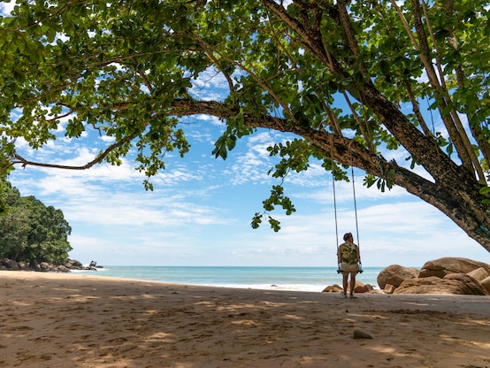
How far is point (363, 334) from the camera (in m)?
3.899
